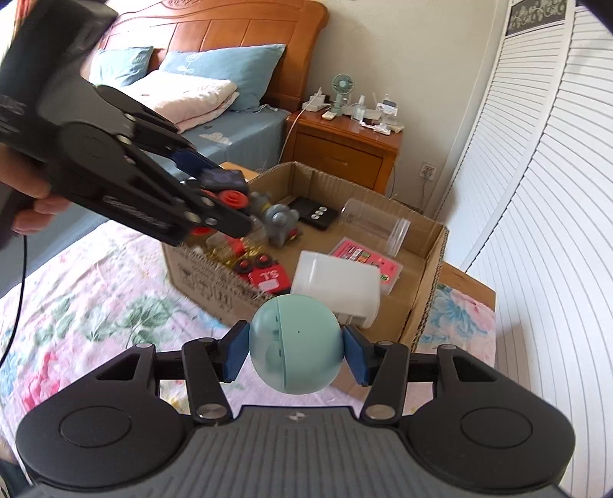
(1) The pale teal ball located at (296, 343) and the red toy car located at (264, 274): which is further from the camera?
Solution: red toy car
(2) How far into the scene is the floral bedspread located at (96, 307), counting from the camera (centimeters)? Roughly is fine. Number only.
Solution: 26
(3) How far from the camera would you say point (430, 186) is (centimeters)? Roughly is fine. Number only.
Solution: 141
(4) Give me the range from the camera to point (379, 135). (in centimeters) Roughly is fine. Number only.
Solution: 108
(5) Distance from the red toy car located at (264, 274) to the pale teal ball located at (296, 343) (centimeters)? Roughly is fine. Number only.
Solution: 16
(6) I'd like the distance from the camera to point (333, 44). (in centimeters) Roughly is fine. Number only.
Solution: 112
